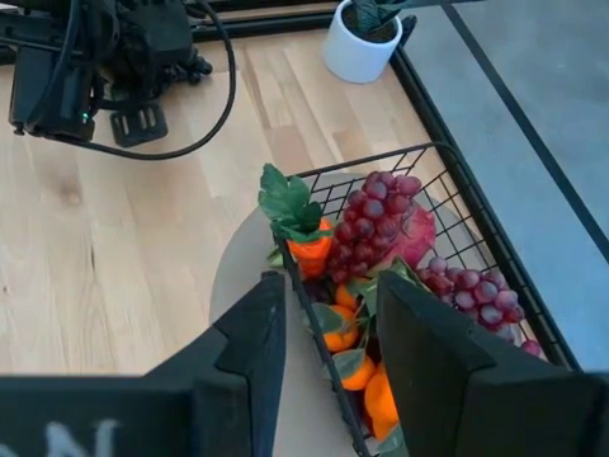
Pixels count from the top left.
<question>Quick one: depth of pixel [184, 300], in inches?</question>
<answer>about 17.6 inches</answer>
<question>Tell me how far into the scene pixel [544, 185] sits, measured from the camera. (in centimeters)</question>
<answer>about 174.4 centimeters</answer>
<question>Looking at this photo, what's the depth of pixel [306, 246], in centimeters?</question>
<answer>about 35.2 centimeters</answer>
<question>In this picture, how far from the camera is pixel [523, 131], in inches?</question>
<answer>about 72.9 inches</answer>
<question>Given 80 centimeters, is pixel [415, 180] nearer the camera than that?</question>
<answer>yes</answer>
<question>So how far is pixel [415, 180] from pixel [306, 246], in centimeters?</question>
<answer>about 12.8 centimeters</answer>
